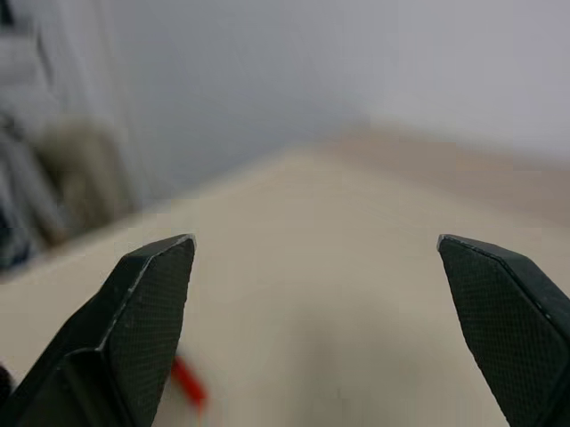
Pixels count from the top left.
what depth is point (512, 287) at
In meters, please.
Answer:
Around 0.069 m.
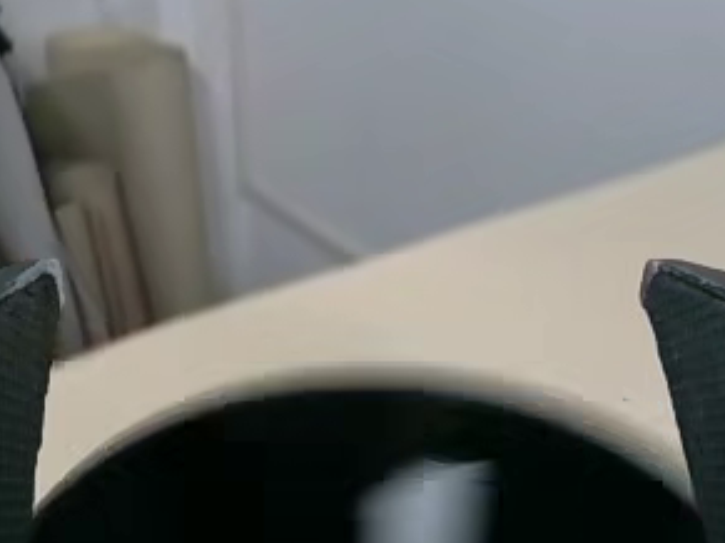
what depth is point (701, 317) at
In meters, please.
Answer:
Around 0.097 m.
